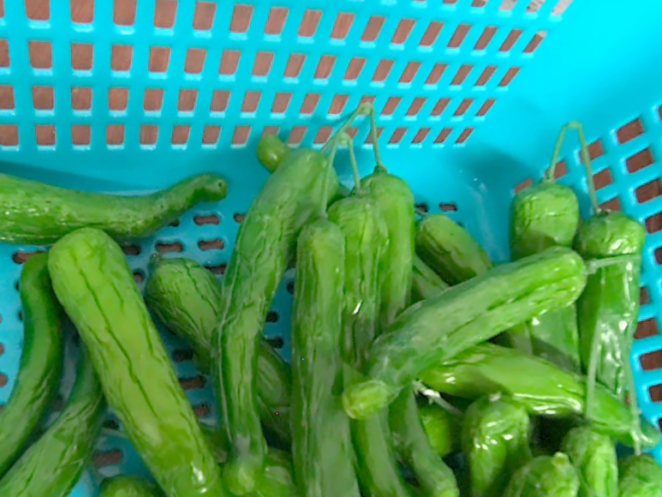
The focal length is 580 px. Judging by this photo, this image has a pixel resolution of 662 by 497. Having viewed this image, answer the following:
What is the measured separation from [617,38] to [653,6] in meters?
0.012

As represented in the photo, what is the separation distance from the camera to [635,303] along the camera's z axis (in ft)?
0.661

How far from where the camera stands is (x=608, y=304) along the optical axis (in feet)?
0.662

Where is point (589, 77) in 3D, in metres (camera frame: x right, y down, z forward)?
(0.086, -0.052, 0.218)

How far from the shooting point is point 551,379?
18.6cm

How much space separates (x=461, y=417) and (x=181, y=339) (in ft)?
0.304

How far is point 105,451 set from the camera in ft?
0.529

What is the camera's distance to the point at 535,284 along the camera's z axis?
0.625 ft

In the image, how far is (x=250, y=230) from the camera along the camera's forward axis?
0.170 meters

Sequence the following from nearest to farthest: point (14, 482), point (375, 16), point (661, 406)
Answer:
point (14, 482) → point (375, 16) → point (661, 406)

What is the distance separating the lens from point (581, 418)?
0.607 ft

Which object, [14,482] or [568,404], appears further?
[568,404]

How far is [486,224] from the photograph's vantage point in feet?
0.813

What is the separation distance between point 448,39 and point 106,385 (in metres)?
0.141

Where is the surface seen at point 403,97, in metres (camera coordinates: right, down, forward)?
(0.023, -0.046, 0.208)

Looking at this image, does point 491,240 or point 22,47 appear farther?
point 491,240

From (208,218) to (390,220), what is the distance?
64mm

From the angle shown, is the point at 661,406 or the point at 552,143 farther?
the point at 552,143

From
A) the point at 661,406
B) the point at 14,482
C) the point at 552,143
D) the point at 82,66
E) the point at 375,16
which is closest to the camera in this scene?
the point at 14,482

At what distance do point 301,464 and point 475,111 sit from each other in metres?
0.141

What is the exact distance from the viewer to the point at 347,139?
0.207m

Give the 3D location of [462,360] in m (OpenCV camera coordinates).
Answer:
(0.040, 0.034, 0.183)

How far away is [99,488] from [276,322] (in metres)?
0.072
